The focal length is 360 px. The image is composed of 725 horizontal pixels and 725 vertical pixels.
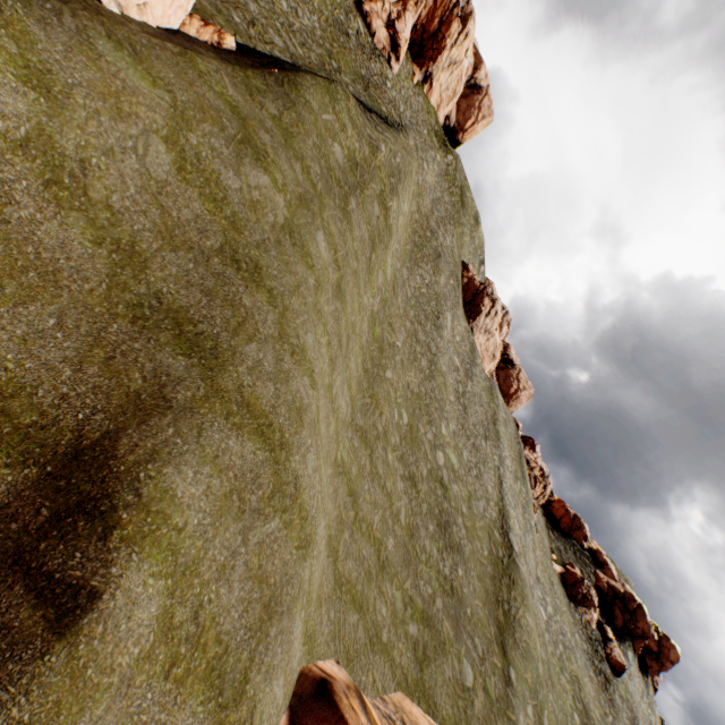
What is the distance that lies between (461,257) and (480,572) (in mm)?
47035

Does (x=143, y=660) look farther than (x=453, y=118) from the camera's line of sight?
No

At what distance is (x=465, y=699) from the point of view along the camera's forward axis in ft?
62.9

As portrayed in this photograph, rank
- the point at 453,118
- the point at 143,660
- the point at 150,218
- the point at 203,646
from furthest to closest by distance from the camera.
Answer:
the point at 453,118
the point at 150,218
the point at 203,646
the point at 143,660

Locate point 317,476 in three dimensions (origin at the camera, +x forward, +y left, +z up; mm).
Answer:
(11508, 1420, -3614)

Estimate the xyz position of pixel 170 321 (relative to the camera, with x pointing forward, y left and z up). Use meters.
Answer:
(8.73, 4.62, 1.00)

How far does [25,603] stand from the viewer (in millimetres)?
5332

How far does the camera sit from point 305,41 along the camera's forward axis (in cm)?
3048

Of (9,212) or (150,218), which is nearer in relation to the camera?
(9,212)

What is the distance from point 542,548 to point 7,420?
2310 inches

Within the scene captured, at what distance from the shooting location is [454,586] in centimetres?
2333

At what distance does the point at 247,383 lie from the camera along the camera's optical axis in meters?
9.72

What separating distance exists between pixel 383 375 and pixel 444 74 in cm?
5518

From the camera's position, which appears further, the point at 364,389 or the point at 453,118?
the point at 453,118

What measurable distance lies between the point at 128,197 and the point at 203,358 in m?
4.24

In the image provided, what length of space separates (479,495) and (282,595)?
27.6 m

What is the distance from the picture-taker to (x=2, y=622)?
514 centimetres

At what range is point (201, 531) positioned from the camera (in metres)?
7.58

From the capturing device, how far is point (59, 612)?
17.9 ft

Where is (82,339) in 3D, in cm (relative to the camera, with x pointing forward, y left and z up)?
(729, 564, 47)

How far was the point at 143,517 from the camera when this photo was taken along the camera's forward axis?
6.59 metres

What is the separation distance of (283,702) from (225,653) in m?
3.58

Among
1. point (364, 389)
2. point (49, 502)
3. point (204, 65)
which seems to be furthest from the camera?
point (364, 389)
